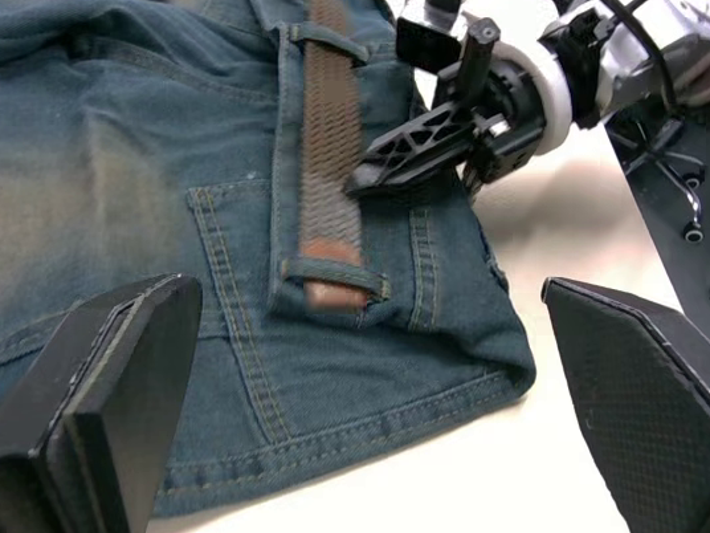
1. Next: the spot at column 90, row 382 or the spot at column 517, row 439, which is closer to the camera?
That would be the spot at column 90, row 382.
2. How far does the camera sit from the spot at column 292, row 245? Give it in cm.
Looks like 24.4 cm.
3. Which is farther away in this picture, the spot at column 182, row 171 or the spot at column 378, row 326?
The spot at column 182, row 171 is farther.
4. What's the distance to the spot at column 48, row 191 from the camera position? Give it in cm.
25.9 cm.
5. camera to the spot at column 505, row 320 distance pls
Give it in cm.
It's about 25.5 cm away.
6. How far apart are the spot at column 292, row 245 and the spot at column 182, row 171 in real space, point to point? Give it in cm.
Somewhere around 8.7 cm.
